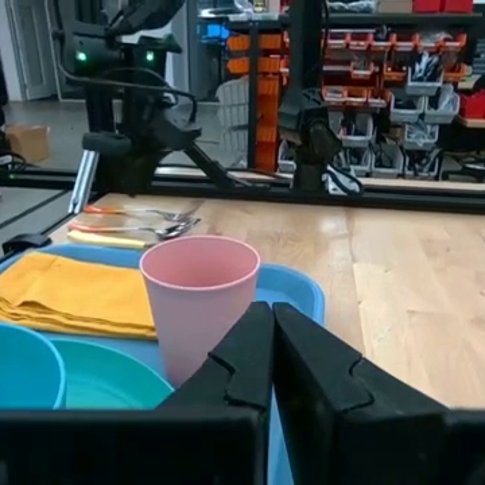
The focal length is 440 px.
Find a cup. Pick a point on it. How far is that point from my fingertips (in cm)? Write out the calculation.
Where the fingertips would meet: pixel (268, 318), depth ≈ 10.9 cm
Cup: pixel (198, 268), depth ≈ 33.4 cm
Ahead = object depth − fingertip depth = 33.4 − 10.9 = 22.5 cm
Right of the fingertips ≈ -3.1 cm
Down from the fingertips ≈ 0.0 cm
Total distance = √(ahead² + right² + down²) = √(22.5² + (-3.1)² + 0.0²) = 22.7 cm
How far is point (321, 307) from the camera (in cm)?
40.5
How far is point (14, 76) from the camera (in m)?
4.939
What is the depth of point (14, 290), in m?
0.452
